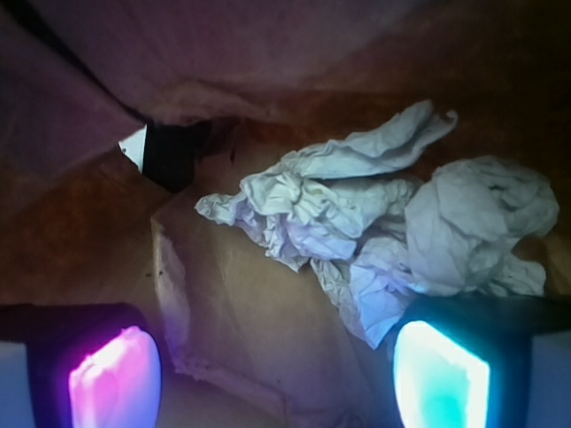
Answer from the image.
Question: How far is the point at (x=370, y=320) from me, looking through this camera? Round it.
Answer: Close to 0.07 meters.

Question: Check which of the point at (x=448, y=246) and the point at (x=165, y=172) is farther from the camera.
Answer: I think the point at (x=165, y=172).

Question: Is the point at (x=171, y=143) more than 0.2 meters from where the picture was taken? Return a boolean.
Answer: false

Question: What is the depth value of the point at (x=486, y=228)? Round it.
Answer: About 0.05 meters.

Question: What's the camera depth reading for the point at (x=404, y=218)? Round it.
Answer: Estimated at 0.06 meters.

